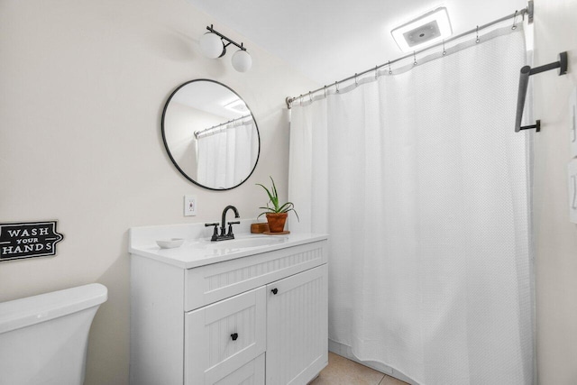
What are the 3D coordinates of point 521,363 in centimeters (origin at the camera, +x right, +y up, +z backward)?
(108, -79, -119)

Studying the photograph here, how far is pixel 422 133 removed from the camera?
60.1 inches

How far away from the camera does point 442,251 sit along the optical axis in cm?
143

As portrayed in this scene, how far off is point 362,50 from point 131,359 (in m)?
2.42

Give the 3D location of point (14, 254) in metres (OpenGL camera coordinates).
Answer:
(-1.04, -0.24, -0.98)

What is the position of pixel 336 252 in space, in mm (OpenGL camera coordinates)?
(358, -449, -1902)

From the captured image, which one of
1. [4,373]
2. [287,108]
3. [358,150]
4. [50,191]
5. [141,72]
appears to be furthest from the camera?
[287,108]

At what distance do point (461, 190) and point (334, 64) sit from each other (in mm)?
1440

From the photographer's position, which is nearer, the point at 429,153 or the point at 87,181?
the point at 87,181

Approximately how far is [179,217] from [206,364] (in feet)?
2.55

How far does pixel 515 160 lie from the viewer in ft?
4.08

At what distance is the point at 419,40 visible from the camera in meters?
1.80

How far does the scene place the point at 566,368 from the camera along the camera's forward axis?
28.8 inches

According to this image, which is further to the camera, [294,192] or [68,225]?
[294,192]

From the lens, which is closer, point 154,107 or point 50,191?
point 50,191

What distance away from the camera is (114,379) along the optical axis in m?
1.21

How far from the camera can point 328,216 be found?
1.96 m

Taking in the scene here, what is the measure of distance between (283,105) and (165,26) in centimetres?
102

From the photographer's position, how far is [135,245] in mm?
1271

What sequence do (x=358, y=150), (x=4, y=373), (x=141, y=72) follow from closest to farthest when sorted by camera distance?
1. (x=4, y=373)
2. (x=141, y=72)
3. (x=358, y=150)

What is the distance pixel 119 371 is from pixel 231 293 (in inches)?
28.1

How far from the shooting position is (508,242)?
4.06 feet

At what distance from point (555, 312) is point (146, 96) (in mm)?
1951
